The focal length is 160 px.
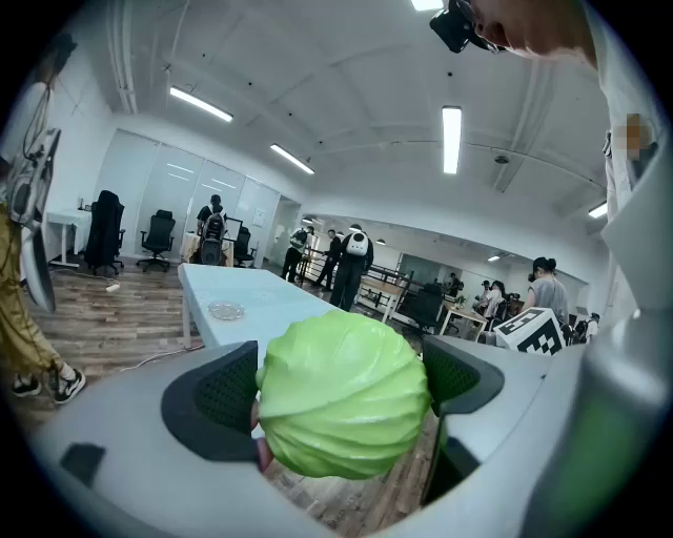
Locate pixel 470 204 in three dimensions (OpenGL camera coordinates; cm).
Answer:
(279.9, 133.0, -266.9)

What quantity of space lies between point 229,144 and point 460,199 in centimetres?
527.0

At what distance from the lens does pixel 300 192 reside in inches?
184.72

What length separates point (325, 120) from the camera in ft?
8.26

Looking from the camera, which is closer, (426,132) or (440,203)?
(426,132)

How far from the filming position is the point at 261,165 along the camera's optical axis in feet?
11.31

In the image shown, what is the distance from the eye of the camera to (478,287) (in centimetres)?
387.5

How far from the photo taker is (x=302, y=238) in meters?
3.65

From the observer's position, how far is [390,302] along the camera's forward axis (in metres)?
2.46

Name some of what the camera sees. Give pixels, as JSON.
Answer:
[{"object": "green cabbage", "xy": [343, 394]}]

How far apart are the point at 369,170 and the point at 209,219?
3871 mm

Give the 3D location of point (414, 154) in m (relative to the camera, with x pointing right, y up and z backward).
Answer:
(1.694, 2.495, -2.902)

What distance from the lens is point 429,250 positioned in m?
4.58

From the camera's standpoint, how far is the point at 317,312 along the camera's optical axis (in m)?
0.89

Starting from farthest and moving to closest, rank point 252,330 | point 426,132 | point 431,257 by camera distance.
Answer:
point 431,257 → point 426,132 → point 252,330

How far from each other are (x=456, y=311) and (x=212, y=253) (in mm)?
4123

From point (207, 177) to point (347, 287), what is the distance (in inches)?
147.93

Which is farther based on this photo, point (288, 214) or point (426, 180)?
point (288, 214)
